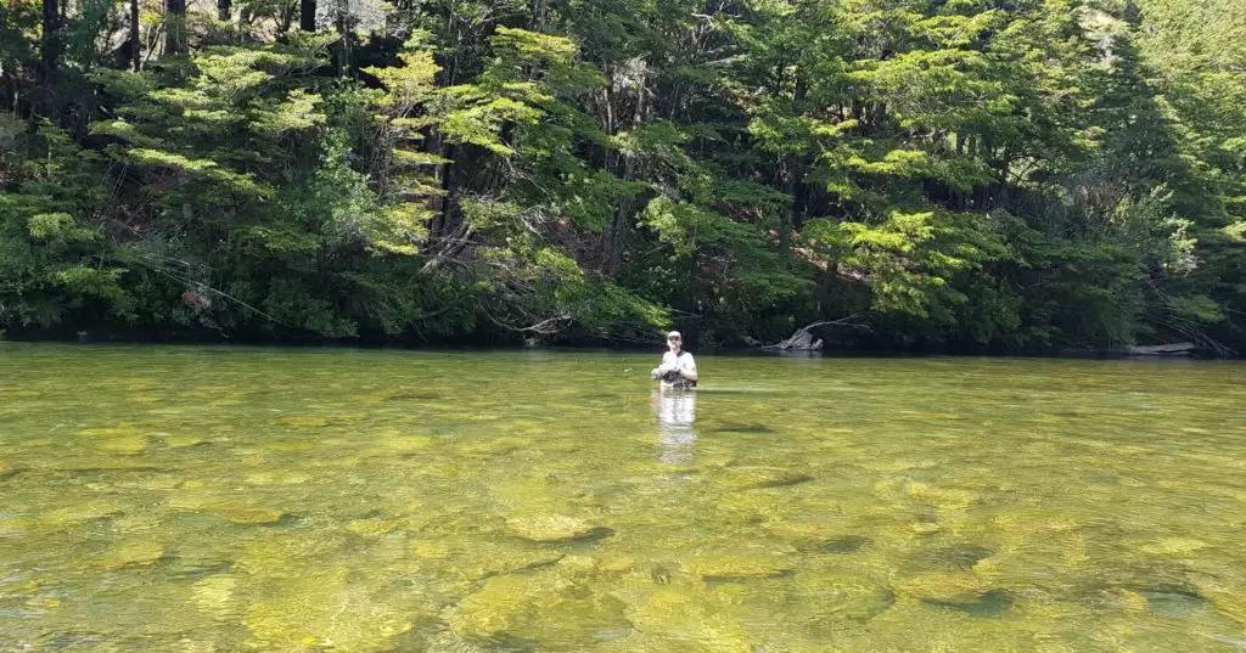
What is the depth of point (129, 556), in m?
4.70
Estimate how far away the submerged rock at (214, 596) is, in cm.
415.6
